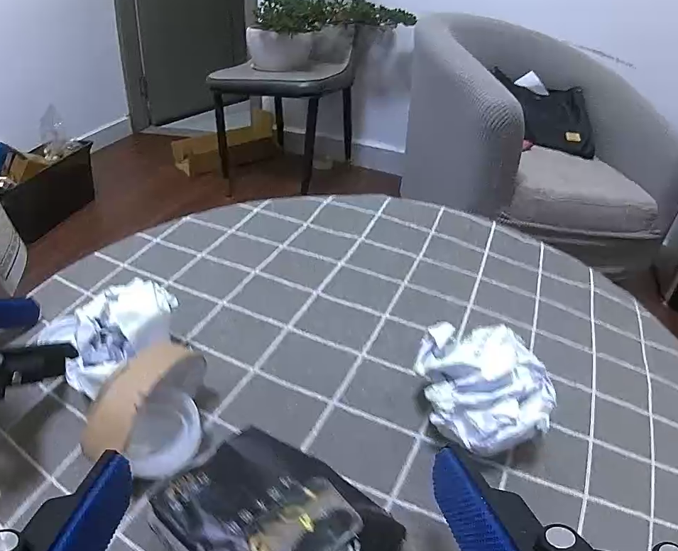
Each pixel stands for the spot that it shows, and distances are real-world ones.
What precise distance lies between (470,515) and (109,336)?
15.9 cm

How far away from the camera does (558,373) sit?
0.21m

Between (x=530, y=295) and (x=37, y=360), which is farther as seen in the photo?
(x=530, y=295)

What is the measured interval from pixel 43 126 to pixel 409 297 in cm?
157.3

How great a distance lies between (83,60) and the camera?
170.7 centimetres

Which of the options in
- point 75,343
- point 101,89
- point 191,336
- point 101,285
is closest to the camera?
point 75,343

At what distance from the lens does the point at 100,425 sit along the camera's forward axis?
131 millimetres

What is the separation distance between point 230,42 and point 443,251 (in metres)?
2.63

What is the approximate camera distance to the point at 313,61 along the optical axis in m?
1.35

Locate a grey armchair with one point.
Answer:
(531, 136)

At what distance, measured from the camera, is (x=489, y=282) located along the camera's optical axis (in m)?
0.27

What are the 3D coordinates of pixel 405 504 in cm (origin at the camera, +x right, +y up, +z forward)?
(2.7, -8.5, 14.7)

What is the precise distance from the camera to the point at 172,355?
15.6cm

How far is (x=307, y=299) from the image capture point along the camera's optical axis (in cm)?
23.9

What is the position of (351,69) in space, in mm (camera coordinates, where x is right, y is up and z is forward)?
(58, 697, 1357)

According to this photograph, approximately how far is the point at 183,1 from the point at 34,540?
265.0cm

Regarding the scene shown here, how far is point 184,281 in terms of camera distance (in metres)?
0.25

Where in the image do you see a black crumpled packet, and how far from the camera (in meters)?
(282, 527), 0.116 meters

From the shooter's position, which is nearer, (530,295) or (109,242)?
(530,295)
